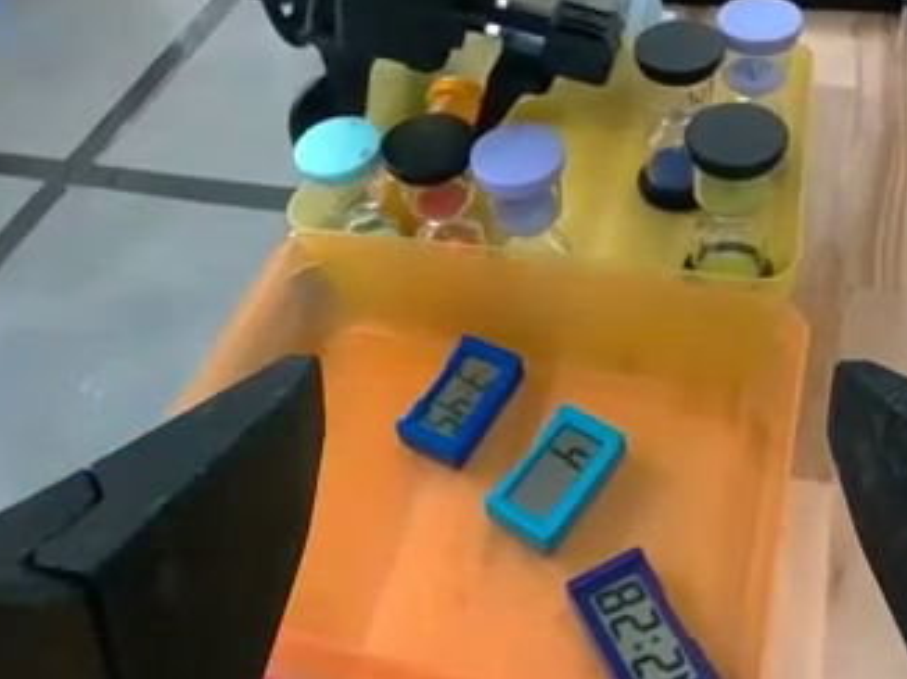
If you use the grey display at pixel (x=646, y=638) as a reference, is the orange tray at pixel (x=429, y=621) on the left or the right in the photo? left
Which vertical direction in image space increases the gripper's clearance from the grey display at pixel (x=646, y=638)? up
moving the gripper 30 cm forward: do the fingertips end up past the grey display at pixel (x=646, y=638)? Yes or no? yes
